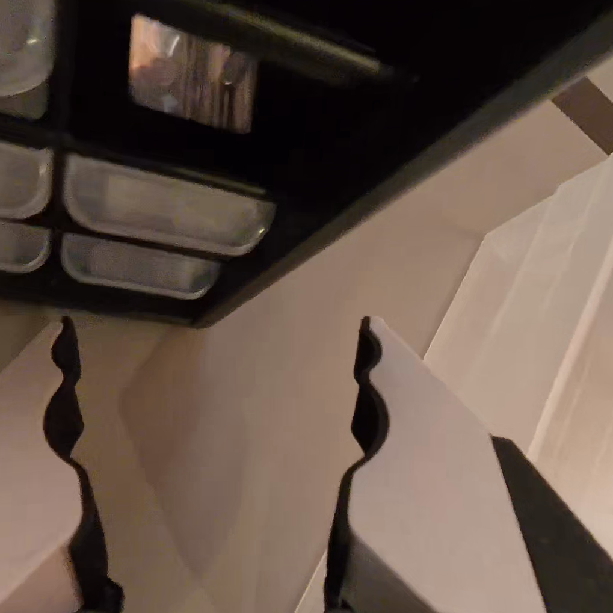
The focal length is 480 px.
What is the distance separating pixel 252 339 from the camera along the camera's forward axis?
24.2 centimetres

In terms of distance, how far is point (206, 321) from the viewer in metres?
0.205

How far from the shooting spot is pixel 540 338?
215 mm

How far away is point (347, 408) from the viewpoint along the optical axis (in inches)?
10.23

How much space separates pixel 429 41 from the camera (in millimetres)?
88

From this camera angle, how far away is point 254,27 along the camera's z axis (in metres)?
0.081

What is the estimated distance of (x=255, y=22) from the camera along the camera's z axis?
81mm

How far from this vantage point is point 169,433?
8.20 inches
